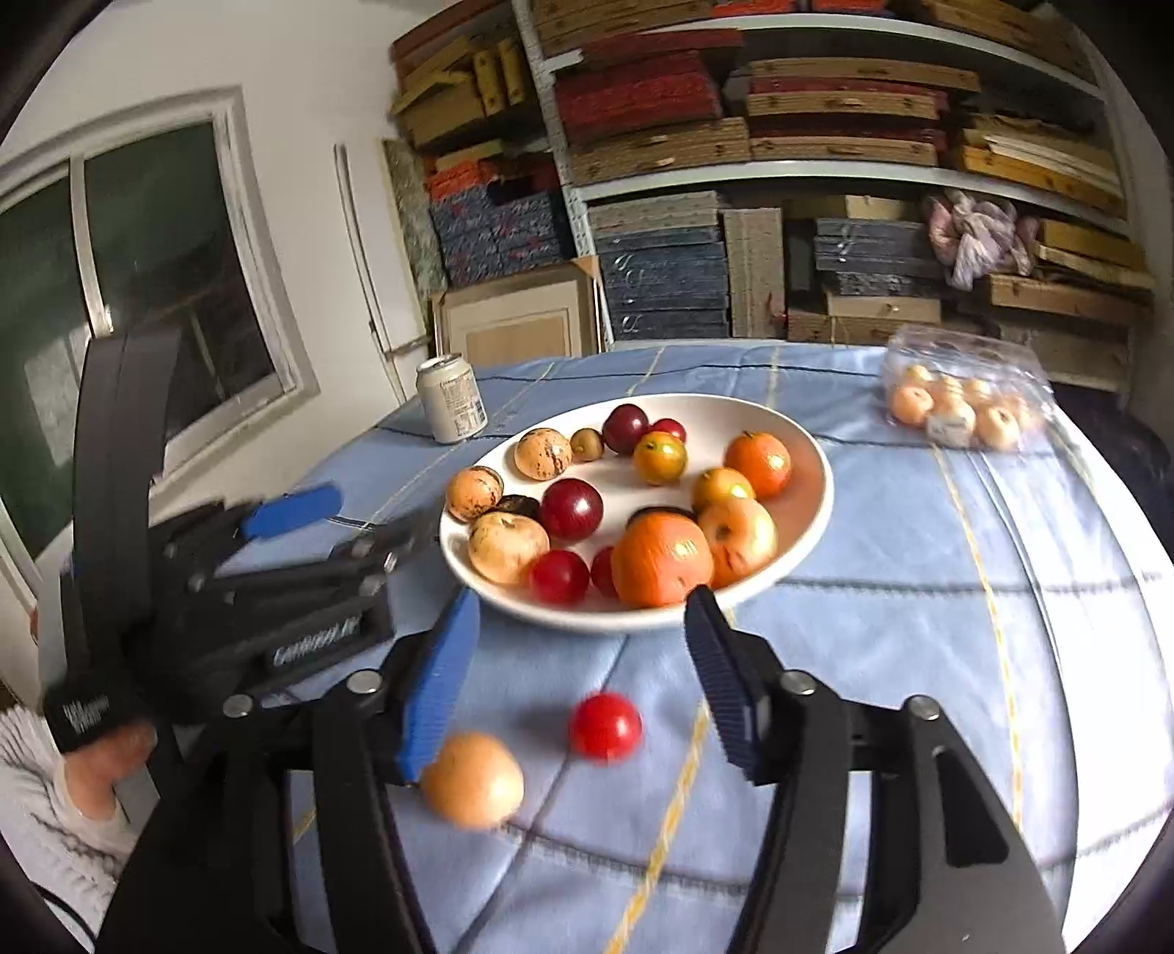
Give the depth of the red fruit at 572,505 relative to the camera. 0.27 m
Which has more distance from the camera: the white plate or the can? the can
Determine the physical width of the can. 0.06 m
